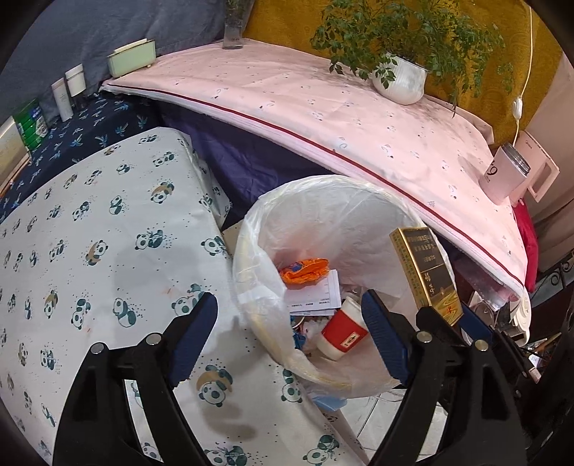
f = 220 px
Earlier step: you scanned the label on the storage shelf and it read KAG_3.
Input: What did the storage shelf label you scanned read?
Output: KAG_3
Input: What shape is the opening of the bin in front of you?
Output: Round
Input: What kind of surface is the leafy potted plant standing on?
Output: It stands on a surface draped with a pale pink cloth.
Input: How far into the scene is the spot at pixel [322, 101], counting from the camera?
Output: 389 millimetres
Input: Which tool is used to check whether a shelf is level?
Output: A spirit level
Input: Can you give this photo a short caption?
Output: A gripper holds a small box over a lined trash bin between two cloth-covered tables.
